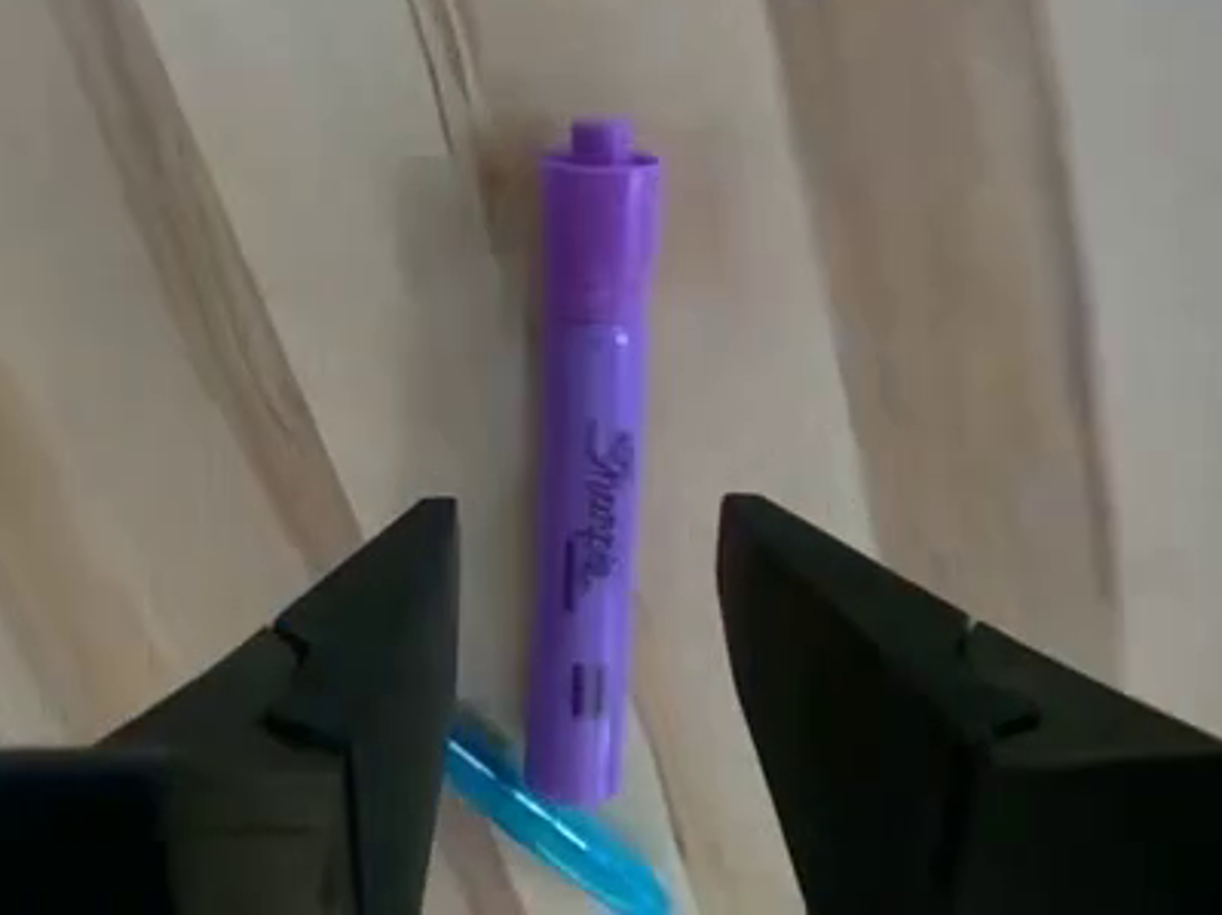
**What's the actual width across the purple marker at (592, 475)? Give it in cm.**
1.7 cm

**Please tell me whether the purple marker at (592, 475) or the light blue marker at (549, 824) is farther from the camera.**
the light blue marker

**The purple marker at (592, 475) from the light blue marker at (549, 824), distance? Give it in cm.**
7.8 cm

